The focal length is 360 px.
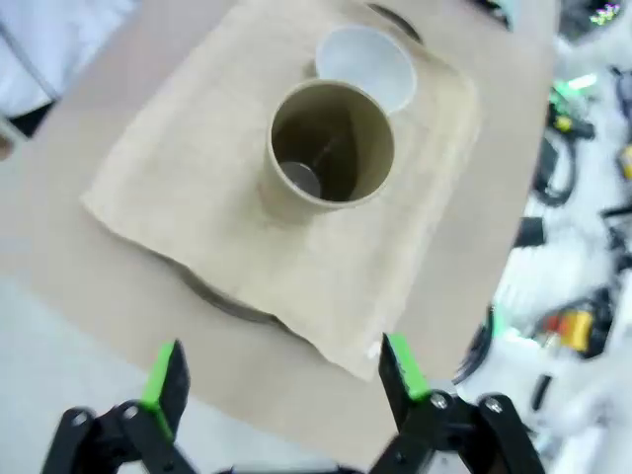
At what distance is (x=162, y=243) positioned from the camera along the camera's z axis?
344 mm

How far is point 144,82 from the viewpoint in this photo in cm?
35.5

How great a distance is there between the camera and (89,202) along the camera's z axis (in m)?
0.33

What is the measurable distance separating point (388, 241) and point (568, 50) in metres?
0.90

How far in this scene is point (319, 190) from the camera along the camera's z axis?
38.5 cm

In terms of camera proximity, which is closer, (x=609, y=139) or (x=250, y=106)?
(x=250, y=106)

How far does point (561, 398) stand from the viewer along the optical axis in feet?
1.19

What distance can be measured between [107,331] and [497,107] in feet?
1.97

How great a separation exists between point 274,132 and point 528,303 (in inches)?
24.56

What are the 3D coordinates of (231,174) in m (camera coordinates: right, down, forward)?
(-0.081, -0.074, 0.367)

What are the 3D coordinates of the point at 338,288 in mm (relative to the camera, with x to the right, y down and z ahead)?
(32, 48, 384)

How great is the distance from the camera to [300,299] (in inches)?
14.73

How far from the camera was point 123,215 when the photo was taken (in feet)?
1.11

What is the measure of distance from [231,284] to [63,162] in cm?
23.9

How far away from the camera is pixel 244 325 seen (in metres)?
0.37

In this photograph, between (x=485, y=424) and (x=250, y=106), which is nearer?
(x=485, y=424)

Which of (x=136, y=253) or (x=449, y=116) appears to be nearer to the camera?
(x=136, y=253)

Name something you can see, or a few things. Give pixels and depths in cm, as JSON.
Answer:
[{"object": "tan tumbler", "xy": [331, 147], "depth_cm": 31.9}]
